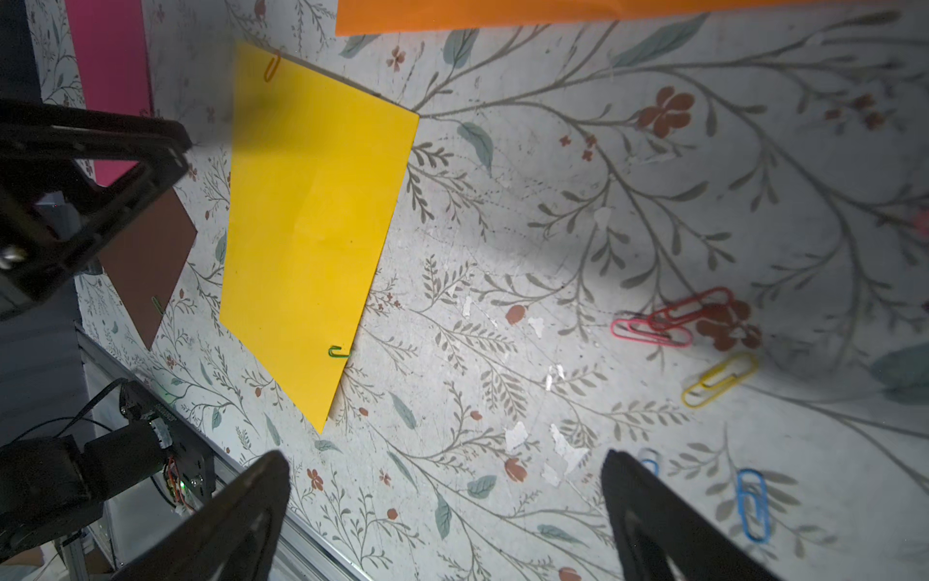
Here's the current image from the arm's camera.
Question: Would the horizontal pixel coordinate of the centre be larger than that of the blue paperclip at (759, 497)?
Answer: no

Question: If they were exactly equal in size, which would fill less of the frame: the yellow document at (321, 140) or the blue paperclip at (759, 497)?
Answer: the yellow document

Question: Is the claim 'the blue paperclip at (759, 497) is not on the left side of the photo' correct?
Answer: yes

Question: Scanning the photo from top to bottom, which of the blue paperclip at (759, 497) or the yellow document at (321, 140) would you reach last?
Answer: the blue paperclip

